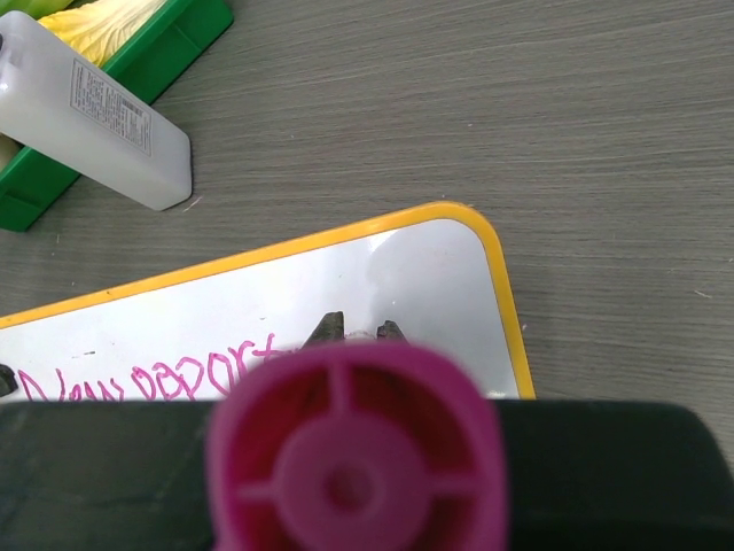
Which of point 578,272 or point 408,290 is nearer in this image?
point 408,290

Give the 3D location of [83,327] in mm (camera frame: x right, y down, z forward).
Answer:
(-140, 26, 219)

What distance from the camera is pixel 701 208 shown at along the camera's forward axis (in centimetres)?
25.3

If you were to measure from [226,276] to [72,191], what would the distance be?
411 millimetres

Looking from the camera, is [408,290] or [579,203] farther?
[579,203]

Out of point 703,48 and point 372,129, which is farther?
point 372,129

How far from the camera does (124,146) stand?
34.8 centimetres

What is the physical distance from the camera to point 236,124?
0.418 m

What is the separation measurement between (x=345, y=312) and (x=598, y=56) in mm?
262

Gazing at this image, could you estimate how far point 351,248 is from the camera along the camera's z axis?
170 mm

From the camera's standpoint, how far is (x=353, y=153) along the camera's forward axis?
0.357 m

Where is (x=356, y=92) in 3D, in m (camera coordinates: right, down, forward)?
(-0.010, -0.152, 0.373)

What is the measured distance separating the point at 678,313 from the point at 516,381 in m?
0.138

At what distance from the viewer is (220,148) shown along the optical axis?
0.417 metres

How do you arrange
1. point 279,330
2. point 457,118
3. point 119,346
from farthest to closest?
point 457,118
point 119,346
point 279,330

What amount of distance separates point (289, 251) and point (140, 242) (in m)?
0.309

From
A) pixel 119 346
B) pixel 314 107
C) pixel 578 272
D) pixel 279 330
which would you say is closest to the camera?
pixel 279 330

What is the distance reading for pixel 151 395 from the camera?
0.219 metres

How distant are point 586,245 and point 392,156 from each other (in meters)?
0.152

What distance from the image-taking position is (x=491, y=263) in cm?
15.8

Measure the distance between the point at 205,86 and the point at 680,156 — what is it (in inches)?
16.31

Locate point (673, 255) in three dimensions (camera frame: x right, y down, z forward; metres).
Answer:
(0.173, -0.011, 0.252)

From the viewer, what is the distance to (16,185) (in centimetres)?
45.0
